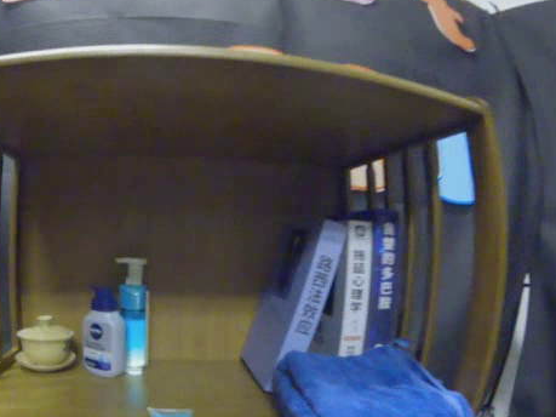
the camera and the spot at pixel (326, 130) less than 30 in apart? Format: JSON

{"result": true}

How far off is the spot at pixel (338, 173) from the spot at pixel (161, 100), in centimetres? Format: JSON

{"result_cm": 36.2}

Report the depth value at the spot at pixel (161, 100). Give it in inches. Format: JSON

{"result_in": 15.6}

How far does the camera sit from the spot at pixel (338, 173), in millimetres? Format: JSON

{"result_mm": 678}

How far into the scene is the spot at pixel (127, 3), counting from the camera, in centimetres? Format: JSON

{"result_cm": 71.4}

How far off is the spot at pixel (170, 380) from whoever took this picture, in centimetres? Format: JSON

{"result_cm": 46.0}

